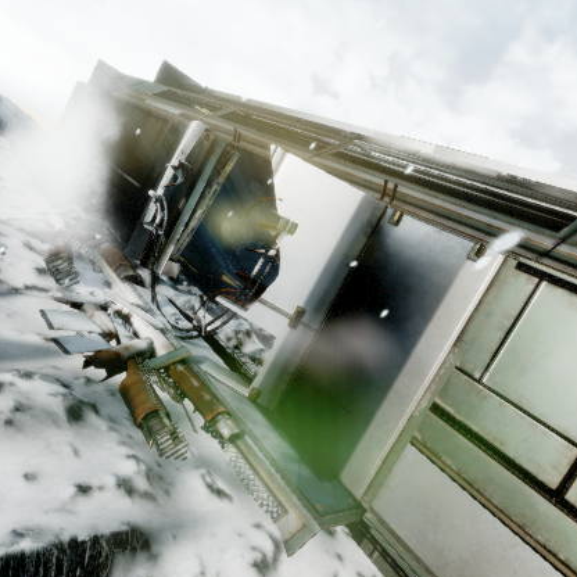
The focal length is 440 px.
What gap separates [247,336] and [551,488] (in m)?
4.43

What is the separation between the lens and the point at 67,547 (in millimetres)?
2402

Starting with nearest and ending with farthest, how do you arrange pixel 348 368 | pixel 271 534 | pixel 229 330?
pixel 271 534
pixel 348 368
pixel 229 330

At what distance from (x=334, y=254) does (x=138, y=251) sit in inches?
178

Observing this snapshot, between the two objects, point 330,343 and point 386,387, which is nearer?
point 386,387

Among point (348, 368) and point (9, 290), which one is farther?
point (9, 290)

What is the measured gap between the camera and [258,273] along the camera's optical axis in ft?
51.0

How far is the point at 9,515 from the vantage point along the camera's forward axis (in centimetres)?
240

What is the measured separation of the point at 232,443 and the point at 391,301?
2143mm

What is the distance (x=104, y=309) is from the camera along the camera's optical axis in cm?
574

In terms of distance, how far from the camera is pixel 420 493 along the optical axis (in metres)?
3.83

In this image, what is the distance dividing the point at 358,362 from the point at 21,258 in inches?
191

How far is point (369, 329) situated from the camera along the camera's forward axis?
15.4 feet

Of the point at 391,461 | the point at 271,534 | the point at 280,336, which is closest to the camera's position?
the point at 271,534

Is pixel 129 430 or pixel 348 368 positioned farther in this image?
pixel 348 368

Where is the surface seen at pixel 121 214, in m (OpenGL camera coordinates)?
(-3.44, 1.54, -9.08)

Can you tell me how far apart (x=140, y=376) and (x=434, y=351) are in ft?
9.39

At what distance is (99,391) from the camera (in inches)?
164

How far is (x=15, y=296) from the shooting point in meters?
5.61

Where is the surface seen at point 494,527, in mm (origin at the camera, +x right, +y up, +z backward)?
(1553, -1797, -3411)

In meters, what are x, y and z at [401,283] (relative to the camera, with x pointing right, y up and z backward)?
(1.17, 0.06, -4.58)

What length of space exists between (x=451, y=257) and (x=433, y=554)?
8.39 ft

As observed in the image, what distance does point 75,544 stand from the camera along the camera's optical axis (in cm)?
244
